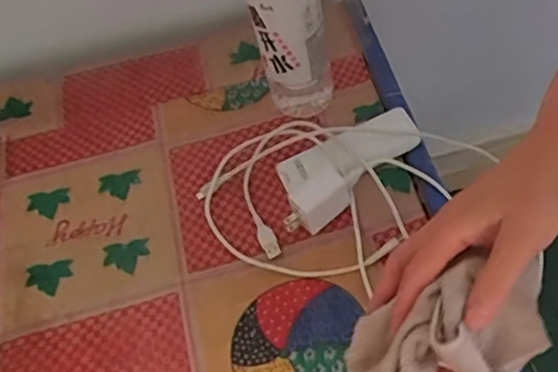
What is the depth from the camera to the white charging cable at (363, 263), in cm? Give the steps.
Edge pixels: (196, 195), (497, 160)
Actual span parallel to the image plane ≈ 26.7 cm
Span in pixels = √((497 - 196)² + (195 - 160)²) = 303 px
Focal length ≈ 640 px
Depth = focal length × actual span / span in pixels = 640 × 26.7 / 303 = 56.4 cm
